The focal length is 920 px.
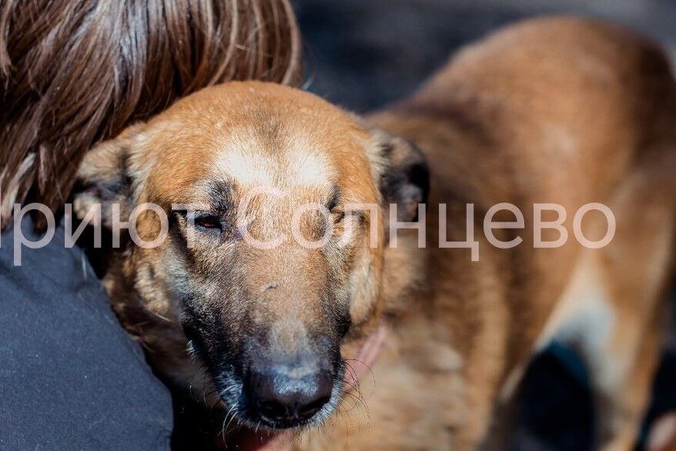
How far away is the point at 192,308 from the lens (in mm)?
2092

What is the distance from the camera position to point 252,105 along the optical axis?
2.15m

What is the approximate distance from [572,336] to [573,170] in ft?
2.59

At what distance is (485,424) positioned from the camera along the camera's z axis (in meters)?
3.04

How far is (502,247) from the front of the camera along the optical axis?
9.80ft

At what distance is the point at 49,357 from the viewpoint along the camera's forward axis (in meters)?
1.87

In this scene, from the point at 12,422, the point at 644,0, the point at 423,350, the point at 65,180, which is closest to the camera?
the point at 12,422

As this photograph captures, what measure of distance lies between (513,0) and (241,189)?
4.96 m

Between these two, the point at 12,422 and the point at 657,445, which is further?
the point at 657,445

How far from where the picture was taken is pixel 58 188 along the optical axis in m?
2.15

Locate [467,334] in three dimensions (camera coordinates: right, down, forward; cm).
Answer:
(39, 33, 281)

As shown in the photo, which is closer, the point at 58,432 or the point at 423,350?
the point at 58,432

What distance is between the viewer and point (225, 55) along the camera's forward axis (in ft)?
7.60

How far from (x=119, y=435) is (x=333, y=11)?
4.86 metres

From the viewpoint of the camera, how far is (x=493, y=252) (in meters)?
2.96

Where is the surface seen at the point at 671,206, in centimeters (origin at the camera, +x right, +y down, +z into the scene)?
(127, -7, 356)

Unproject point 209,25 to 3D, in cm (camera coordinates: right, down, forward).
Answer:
(-32, -49, 223)

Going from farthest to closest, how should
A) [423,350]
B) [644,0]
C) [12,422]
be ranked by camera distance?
1. [644,0]
2. [423,350]
3. [12,422]

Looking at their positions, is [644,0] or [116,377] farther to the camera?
[644,0]

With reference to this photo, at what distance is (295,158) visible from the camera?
206 centimetres

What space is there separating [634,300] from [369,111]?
2324 mm

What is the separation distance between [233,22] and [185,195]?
1.66 feet

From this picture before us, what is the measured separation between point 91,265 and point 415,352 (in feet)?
3.08
